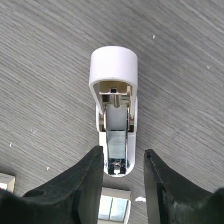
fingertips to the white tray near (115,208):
67mm
